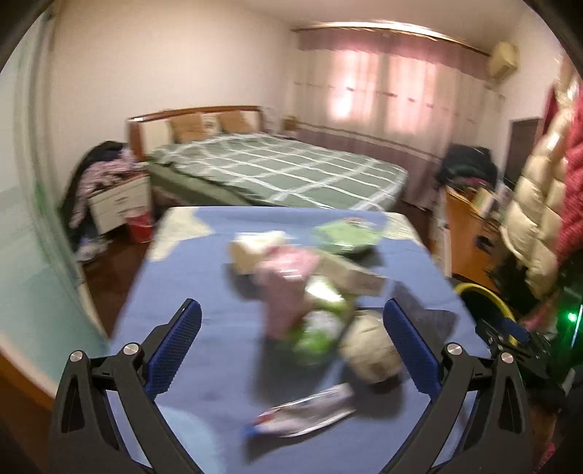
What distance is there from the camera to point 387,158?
8.944ft

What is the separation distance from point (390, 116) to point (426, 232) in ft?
5.313

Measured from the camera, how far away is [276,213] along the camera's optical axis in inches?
20.49

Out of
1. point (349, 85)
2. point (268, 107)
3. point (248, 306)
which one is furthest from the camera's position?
point (268, 107)

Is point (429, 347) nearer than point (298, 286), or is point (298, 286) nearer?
point (429, 347)

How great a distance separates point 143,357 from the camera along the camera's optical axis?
6.0 centimetres

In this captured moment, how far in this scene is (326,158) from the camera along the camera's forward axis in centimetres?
199.5

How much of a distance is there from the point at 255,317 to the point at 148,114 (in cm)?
236.0

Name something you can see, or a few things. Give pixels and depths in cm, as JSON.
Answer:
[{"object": "flat foil wrapper", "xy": [304, 414], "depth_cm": 17.5}, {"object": "blue-covered bench", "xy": [196, 291], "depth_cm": 33.1}, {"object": "green packet", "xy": [344, 233], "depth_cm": 44.7}, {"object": "pale crumpled wad", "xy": [370, 346], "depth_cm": 20.8}]

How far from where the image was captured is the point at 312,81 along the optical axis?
111.40 inches

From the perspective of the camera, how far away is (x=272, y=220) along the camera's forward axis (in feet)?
1.681

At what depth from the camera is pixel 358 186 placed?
1363 millimetres

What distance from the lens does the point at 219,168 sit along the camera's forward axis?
1.476 metres

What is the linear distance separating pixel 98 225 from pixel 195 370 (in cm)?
191.4

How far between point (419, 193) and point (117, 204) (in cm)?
341.2

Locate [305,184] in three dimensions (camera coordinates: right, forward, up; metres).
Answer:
(0.095, 1.300, 0.334)

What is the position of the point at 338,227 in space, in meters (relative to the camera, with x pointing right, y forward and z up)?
(0.106, 0.480, 0.029)
